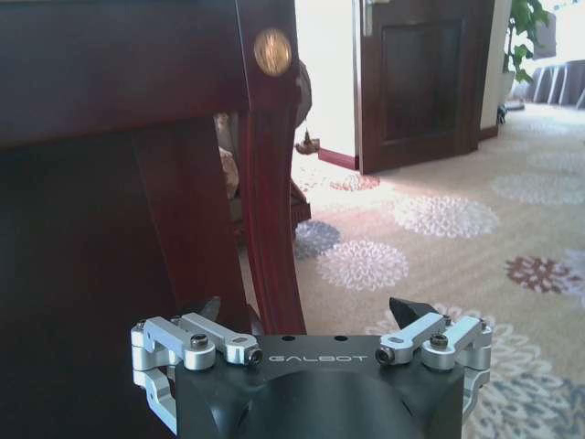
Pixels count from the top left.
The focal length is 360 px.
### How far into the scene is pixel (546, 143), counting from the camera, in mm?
2384mm

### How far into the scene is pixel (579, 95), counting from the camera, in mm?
3275mm

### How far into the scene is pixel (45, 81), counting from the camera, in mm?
299mm

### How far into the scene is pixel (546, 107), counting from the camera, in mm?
3343mm

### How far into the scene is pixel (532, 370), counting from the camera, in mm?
829mm

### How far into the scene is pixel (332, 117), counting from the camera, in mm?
2305mm

